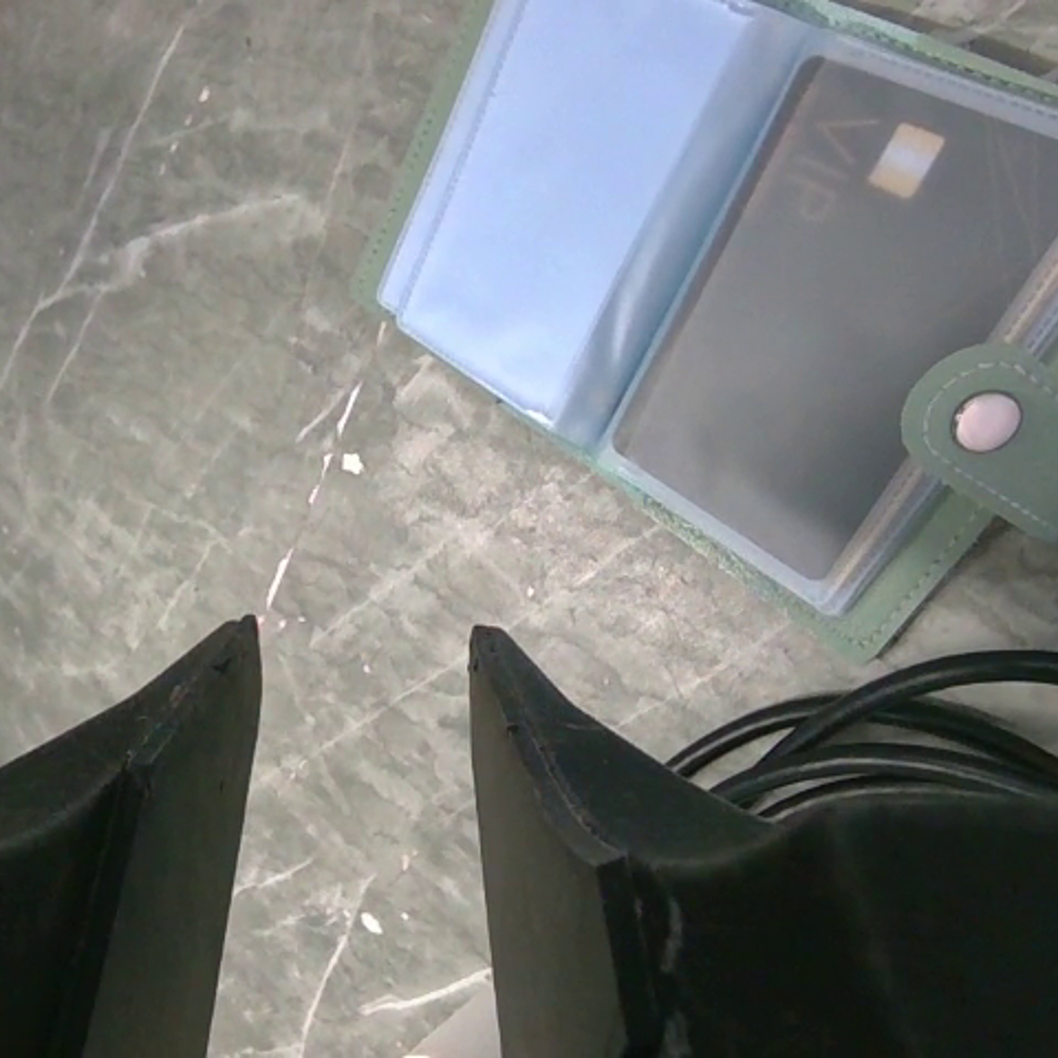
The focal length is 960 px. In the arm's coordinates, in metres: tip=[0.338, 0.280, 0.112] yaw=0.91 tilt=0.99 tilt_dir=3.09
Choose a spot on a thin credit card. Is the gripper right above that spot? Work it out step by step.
Thin credit card: pixel (907, 199)
Going straight down, the gripper lands at: (649, 569)
Gap right in the picture ≈ 0.054 m
Gap up in the picture ≈ 0.074 m
Picture right, in the arm's axes = (cos(yaw), sin(yaw)) = (cos(0.91), sin(0.91)) = (0.614, 0.790)
Picture up, in the arm's axes = (-sin(yaw), cos(yaw)) = (-0.790, 0.614)
Move = gap right × picture right + gap up × picture up = 0.054 × (0.614, 0.790) + 0.074 × (-0.790, 0.614) = (-0.025, 0.088) m
Target = tip + move = (0.338, 0.280) + (-0.025, 0.088) = (0.313, 0.368) m
Length of the move = √((-0.025)² + 0.088²) = 0.091 m
Lined up (within 0.02 m)? 0.091 ≥ 0.02, so no
